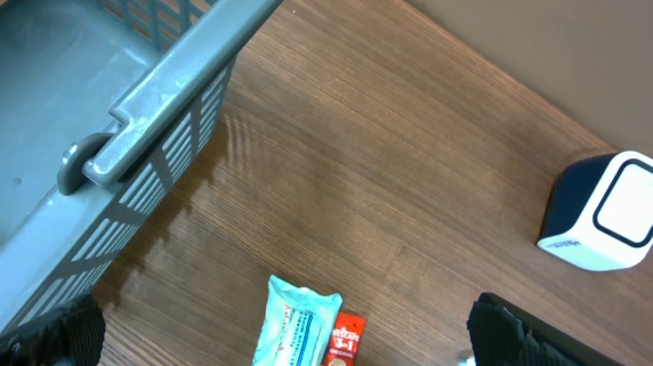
Prompt: The grey plastic basket located at (x=45, y=58) sideways from the fingers: how far?
Response: left by 24.2 centimeters

Prompt: How far is the light blue wipes pack located at (x=301, y=312) laterally from where the fingertips are?
Response: right by 1.4 centimeters

Prompt: Question for the scene: gripper goes 10 centimeters ahead in its facing direction — is the grey plastic basket located at (x=45, y=58) still beyond it?
Response: yes

Prompt: find the forward offset of the light blue wipes pack located at (x=301, y=312) from the fingertips along the tool axis
Response: 20.4 centimeters

Prompt: Tell me the up/down offset of the grey plastic basket located at (x=45, y=58) relative to the end effector's line of sight in the wrist image.
Response: up by 2.3 centimeters

